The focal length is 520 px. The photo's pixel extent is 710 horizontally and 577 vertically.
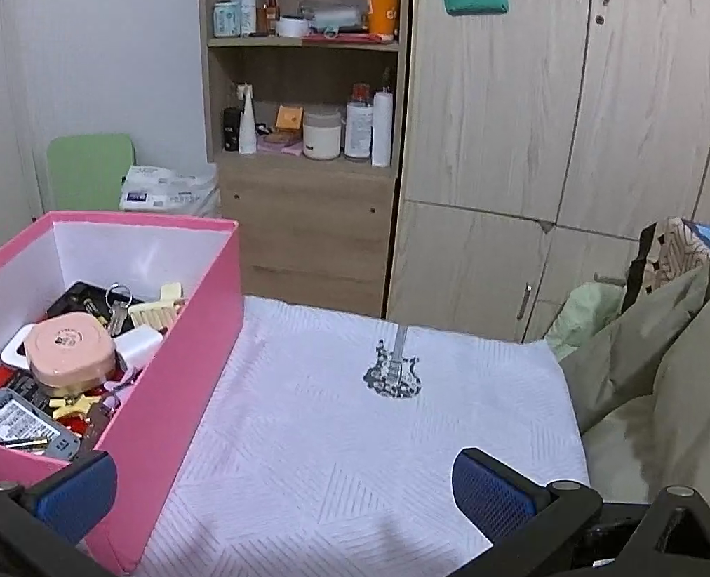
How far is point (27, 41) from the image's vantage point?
1380mm

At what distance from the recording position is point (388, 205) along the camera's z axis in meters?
1.239

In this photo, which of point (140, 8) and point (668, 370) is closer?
point (668, 370)

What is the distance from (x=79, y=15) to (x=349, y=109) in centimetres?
95.7

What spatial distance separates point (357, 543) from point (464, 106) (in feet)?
3.203

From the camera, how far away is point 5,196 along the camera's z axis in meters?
1.469

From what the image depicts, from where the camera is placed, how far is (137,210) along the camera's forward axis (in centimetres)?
139.6

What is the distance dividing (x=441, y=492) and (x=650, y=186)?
3.437 ft

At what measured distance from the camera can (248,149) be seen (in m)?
1.290

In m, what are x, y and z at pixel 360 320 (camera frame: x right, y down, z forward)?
(0.005, 0.031, 0.507)

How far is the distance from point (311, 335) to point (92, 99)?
1.460m

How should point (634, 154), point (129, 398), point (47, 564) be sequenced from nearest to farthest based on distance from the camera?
point (47, 564) → point (129, 398) → point (634, 154)

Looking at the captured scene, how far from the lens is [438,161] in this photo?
1145 mm

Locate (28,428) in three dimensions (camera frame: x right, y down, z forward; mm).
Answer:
(-238, 100, 320)

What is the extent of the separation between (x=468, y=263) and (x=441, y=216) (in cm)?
13.7

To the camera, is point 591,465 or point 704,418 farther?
point 591,465

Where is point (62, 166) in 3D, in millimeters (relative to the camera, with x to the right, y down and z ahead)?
(-1008, -456, 1605)

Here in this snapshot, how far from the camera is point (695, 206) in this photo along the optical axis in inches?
42.26

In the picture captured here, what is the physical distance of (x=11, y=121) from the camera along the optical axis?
144.1 cm

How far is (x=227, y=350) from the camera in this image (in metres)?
0.431

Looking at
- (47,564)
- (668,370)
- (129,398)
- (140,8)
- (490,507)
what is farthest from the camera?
(140,8)

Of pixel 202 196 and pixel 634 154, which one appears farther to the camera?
pixel 202 196

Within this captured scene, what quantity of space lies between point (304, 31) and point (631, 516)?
1251mm
